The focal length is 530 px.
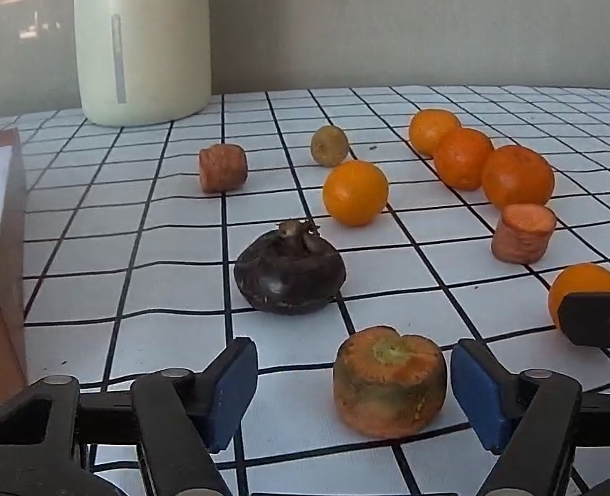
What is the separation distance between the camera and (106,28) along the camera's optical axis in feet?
1.35

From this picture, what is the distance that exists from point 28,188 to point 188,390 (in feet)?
1.00

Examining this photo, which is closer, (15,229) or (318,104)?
(15,229)

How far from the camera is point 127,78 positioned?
0.43 metres

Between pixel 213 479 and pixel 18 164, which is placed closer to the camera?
pixel 213 479

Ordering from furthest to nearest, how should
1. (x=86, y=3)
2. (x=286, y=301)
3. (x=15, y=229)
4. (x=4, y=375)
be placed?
(x=86, y=3)
(x=15, y=229)
(x=286, y=301)
(x=4, y=375)

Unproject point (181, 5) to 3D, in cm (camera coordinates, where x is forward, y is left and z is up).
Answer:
(43.0, 11.4, 21.4)

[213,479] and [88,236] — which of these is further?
[88,236]

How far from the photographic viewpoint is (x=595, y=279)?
18.0 centimetres

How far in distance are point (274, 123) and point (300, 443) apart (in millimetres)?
345

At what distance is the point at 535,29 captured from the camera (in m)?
0.60

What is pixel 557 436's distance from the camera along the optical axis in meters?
0.07

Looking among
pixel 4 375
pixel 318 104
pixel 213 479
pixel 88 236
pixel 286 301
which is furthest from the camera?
pixel 318 104

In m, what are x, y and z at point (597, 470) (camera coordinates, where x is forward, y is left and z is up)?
(0.131, -0.085, -0.068)

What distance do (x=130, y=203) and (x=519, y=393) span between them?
269 millimetres

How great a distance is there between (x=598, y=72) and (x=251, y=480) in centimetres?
73.0

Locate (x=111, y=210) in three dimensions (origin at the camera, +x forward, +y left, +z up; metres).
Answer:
(0.306, 0.117, 0.021)

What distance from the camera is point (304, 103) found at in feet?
1.69

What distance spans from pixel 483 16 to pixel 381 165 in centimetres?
36.3

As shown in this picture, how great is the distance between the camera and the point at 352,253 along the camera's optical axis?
258mm

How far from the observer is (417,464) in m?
0.14

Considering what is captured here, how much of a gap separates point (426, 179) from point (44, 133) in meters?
0.36

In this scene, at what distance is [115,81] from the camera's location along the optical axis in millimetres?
432
